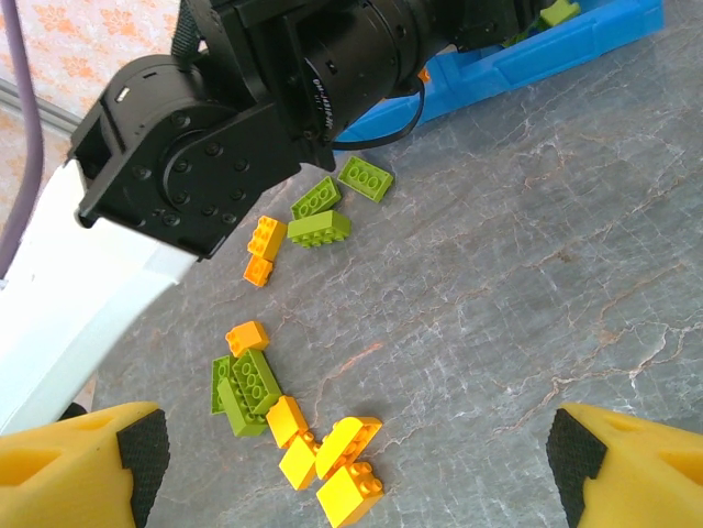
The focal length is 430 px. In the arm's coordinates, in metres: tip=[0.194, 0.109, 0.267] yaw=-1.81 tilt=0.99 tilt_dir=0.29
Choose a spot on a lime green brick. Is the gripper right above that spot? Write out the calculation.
Lime green brick: at (325, 228)
Going straight down, the gripper lands at: (590, 420)
Offset right in the image: about -0.212 m
Offset up in the image: about 0.187 m
Image right, in the arm's axes = (cos(yaw), sin(yaw)) = (cos(-1.81), sin(-1.81)) = (-0.237, -0.972)
Image up, in the arm's axes = (-sin(yaw), cos(yaw)) = (0.972, -0.237)
Move = offset right * image right + offset up * image up = -0.212 * (-0.237, -0.972) + 0.187 * (0.972, -0.237) = (0.232, 0.162) m
Goal = tip + move = (0.194, 0.109) + (0.232, 0.162) = (0.426, 0.271) m
Distance to move = sqrt(0.232^2 + 0.162^2) = 0.283 m
Lined up (within 0.02 m)? 0.283 >= 0.02, so no
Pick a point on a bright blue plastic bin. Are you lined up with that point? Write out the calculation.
Bright blue plastic bin: at (469, 77)
Going straight down, the gripper lands at: (590, 420)
Offset right in the image: about -0.036 m
Offset up in the image: about 0.270 m
Image right, in the arm's axes = (cos(yaw), sin(yaw)) = (cos(-1.81), sin(-1.81)) = (-0.237, -0.972)
Image up, in the arm's axes = (-sin(yaw), cos(yaw)) = (0.972, -0.237)
Move = offset right * image right + offset up * image up = -0.036 * (-0.237, -0.972) + 0.270 * (0.972, -0.237) = (0.271, -0.029) m
Goal = tip + move = (0.194, 0.109) + (0.271, -0.029) = (0.465, 0.080) m
Distance to move = sqrt(0.271^2 + (-0.029)^2) = 0.273 m
Lined up (within 0.02 m)? 0.273 >= 0.02, so no
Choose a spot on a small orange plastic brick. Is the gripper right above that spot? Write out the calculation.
Small orange plastic brick: at (265, 244)
Going straight down, the gripper lands at: (590, 420)
Offset right in the image: about -0.316 m
Offset up in the image: about 0.197 m
Image right, in the arm's axes = (cos(yaw), sin(yaw)) = (cos(-1.81), sin(-1.81)) = (-0.237, -0.972)
Image up, in the arm's axes = (-sin(yaw), cos(yaw)) = (0.972, -0.237)
Move = offset right * image right + offset up * image up = -0.316 * (-0.237, -0.972) + 0.197 * (0.972, -0.237) = (0.266, 0.260) m
Goal = tip + move = (0.194, 0.109) + (0.266, 0.260) = (0.460, 0.369) m
Distance to move = sqrt(0.266^2 + 0.260^2) = 0.372 m
Lined up (within 0.02 m)? 0.372 >= 0.02, so no
